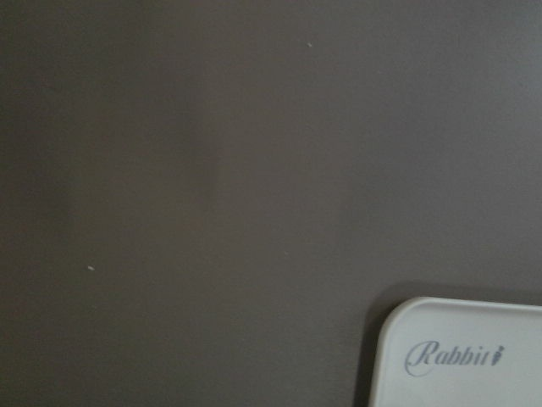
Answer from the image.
What is the distance between the camera and the spot at pixel (259,163), in mm? -> Roughly 247 millimetres.
How far apart are the spot at pixel (529,26) and the spot at pixel (321,290) in real space, point to point, in mm? -> The distance is about 244 millimetres.
Which is farther out, the spot at pixel (529,26) or the spot at pixel (96,151)? -> I'd go with the spot at pixel (529,26).
Straight-line distance, the spot at pixel (306,86) to the spot at pixel (259,163), in mm? -> Straight line: 57 millimetres.
Measure the straight-line distance from the spot at pixel (96,151) to the spot at pixel (266,188). (in mm) -> Roughly 101 millimetres in a straight line.
Find the distance between the spot at pixel (306,86) and the camera. (in mm) -> The camera is 249 millimetres from the spot at pixel (306,86).
please estimate depth for the spot at pixel (266,188)
(in mm) -> About 250 millimetres.
Depth to the spot at pixel (321,290), please. (in mm) -> About 267 millimetres from the camera.
